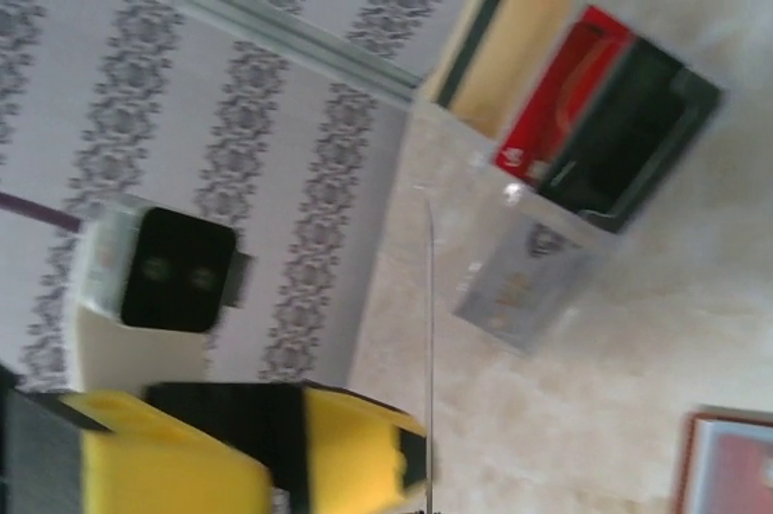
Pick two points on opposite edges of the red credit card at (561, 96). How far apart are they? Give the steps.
True span ≈ 2.8 cm
Endpoints: (539, 81), (582, 110)
Span in pixels = √((582 - 539)² + (110 - 81)²) = 52 px
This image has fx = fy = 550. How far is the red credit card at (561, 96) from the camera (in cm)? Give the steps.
Depth = focal length × true span / span in pixels = 550 × 2.8 / 52 = 29.6 cm
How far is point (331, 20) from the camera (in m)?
0.700
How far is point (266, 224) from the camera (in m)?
0.738
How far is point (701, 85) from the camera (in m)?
0.271
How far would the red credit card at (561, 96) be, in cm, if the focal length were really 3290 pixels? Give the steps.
Depth = focal length × true span / span in pixels = 3290 × 2.8 / 52 = 177.2 cm
